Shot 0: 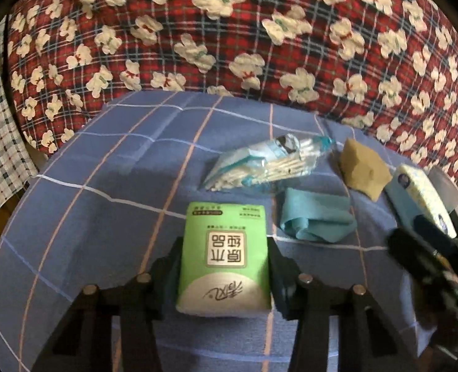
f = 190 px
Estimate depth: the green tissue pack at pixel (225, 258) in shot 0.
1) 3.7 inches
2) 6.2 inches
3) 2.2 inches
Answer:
1) 3.7 inches
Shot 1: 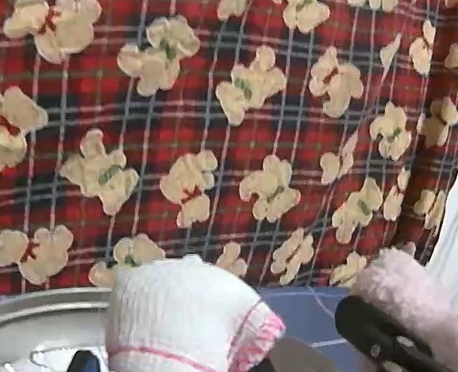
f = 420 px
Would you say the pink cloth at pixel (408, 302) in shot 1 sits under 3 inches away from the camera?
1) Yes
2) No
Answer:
2) No
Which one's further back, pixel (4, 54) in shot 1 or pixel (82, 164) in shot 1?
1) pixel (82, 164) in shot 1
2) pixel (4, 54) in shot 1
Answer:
1) pixel (82, 164) in shot 1
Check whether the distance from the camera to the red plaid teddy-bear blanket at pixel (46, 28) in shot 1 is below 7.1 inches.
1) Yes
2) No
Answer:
2) No
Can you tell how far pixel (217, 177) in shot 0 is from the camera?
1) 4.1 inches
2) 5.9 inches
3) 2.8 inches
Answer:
2) 5.9 inches
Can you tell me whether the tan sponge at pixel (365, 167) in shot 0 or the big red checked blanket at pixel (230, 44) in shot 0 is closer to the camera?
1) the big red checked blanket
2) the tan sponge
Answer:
2) the tan sponge
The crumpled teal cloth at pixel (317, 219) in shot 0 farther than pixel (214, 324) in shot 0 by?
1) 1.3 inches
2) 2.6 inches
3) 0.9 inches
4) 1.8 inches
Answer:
4) 1.8 inches
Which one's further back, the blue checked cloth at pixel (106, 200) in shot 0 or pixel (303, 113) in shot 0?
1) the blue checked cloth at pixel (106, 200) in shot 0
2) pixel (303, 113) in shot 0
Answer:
2) pixel (303, 113) in shot 0
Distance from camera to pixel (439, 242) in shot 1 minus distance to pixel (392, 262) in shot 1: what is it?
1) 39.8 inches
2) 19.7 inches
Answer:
2) 19.7 inches
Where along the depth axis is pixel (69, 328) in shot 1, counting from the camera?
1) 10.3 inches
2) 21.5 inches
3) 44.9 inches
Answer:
1) 10.3 inches
